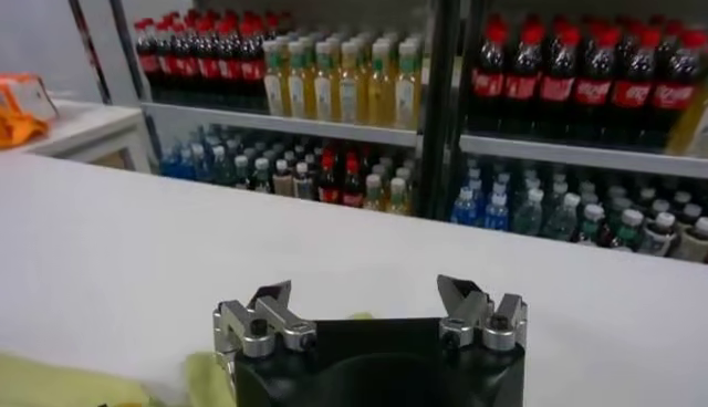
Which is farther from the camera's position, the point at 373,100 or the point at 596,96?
the point at 373,100

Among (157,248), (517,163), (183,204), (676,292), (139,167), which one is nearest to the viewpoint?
(676,292)

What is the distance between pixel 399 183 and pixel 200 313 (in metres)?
0.74

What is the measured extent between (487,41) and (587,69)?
0.21 m

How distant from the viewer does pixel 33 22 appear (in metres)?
1.84

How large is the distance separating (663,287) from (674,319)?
1.63 inches

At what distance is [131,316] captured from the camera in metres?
0.32

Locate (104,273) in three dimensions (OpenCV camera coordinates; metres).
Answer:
(-0.256, 0.066, 0.367)

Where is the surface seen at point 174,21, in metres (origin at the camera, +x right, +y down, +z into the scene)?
(-0.548, -0.556, 1.086)

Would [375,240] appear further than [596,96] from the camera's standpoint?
No

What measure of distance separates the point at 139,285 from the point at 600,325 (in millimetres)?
417

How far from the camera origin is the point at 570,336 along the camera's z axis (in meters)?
0.30

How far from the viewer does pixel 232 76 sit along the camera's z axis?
101.0 cm

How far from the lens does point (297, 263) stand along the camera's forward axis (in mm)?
377

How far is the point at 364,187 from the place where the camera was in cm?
105.6

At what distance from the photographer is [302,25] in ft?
3.77

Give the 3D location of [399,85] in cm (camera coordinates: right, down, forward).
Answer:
(10.1, -29.4, 88.4)

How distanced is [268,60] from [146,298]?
78.4cm

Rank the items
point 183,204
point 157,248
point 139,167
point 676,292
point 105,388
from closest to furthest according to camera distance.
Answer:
1. point 105,388
2. point 676,292
3. point 157,248
4. point 183,204
5. point 139,167

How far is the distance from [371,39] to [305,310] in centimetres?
82.8

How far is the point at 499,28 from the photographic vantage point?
0.77m

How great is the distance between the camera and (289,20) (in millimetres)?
1116

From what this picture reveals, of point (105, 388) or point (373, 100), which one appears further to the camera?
point (373, 100)
